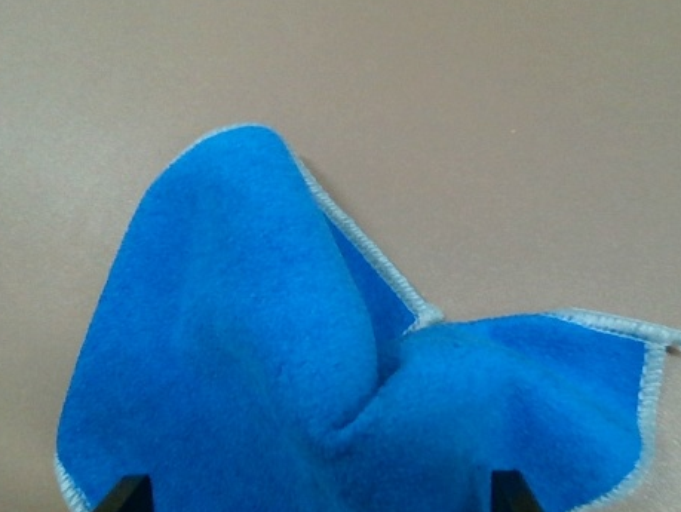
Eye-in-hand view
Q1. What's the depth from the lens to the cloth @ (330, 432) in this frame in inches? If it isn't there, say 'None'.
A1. 5.5 inches.

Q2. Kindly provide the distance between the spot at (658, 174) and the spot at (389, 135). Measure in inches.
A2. Straight line: 4.0 inches.

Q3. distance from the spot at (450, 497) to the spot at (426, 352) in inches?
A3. About 1.5 inches, straight-line.

